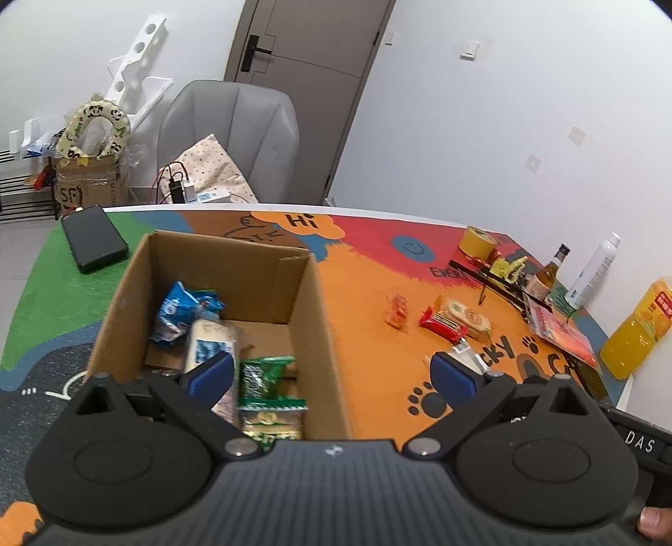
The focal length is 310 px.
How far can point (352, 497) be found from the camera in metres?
0.045

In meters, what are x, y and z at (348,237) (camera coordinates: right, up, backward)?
(0.029, 0.077, -0.556)

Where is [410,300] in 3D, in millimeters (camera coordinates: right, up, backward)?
(118, -29, -463)

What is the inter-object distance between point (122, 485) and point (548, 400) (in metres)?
0.109

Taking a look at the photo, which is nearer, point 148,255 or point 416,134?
point 148,255

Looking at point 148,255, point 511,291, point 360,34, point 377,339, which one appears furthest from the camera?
point 360,34

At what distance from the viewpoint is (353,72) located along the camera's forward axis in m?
1.702

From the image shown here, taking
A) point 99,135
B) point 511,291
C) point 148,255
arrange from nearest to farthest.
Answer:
point 148,255
point 511,291
point 99,135

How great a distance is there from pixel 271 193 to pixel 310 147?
114.9 centimetres

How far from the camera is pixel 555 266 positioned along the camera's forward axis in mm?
549

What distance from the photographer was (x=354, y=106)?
1.872 m

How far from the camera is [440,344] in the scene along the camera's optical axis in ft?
1.320

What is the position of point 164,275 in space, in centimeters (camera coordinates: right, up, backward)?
(-16.1, 0.5, -27.0)

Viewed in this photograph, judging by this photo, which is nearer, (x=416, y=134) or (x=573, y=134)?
(x=573, y=134)

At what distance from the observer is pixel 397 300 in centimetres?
41.0

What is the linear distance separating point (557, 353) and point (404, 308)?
0.358 m

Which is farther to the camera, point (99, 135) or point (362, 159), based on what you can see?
point (362, 159)

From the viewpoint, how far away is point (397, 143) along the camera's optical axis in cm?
153.8

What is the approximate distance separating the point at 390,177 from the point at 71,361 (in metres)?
1.628

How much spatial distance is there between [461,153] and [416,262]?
864mm

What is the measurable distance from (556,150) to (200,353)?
1.115 meters

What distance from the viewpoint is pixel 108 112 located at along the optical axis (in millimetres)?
1028

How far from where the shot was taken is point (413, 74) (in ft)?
4.479
